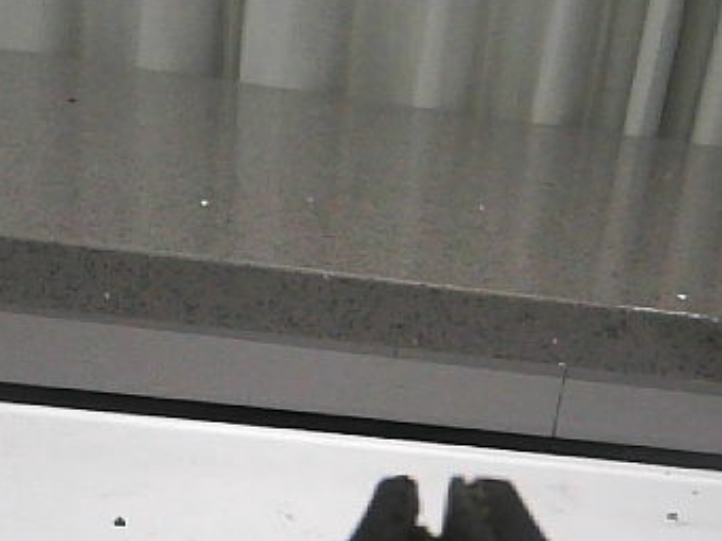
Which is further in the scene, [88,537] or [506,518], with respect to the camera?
[88,537]

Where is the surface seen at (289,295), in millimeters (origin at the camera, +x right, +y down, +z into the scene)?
(-39, 14, 576)

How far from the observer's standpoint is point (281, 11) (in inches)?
44.84

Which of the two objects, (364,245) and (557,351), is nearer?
(557,351)

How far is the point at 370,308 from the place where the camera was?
57.7 centimetres

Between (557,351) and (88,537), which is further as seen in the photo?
(557,351)

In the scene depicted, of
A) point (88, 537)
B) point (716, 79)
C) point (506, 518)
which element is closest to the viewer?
point (506, 518)

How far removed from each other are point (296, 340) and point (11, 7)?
2.348ft

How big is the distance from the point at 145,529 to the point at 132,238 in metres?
0.173

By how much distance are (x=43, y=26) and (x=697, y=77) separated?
0.718 meters

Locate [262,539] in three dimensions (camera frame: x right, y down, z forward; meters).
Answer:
(-0.046, 0.126, 0.487)

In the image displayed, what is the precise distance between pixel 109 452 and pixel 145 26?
69.8 centimetres

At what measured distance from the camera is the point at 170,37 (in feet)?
3.816

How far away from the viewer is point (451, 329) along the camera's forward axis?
57.8 cm

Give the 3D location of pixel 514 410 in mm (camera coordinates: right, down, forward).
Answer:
(90, 82, 601)

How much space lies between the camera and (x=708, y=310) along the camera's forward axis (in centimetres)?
58.0

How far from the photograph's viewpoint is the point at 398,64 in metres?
1.169

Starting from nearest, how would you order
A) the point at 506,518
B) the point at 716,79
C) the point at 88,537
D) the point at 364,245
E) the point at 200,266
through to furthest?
the point at 506,518
the point at 88,537
the point at 200,266
the point at 364,245
the point at 716,79

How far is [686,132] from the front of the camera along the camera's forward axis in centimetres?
118.9

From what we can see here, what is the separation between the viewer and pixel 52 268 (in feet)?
1.896

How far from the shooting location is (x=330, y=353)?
1.932 feet

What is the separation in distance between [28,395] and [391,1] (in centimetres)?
69.9

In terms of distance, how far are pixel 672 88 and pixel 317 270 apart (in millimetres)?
747
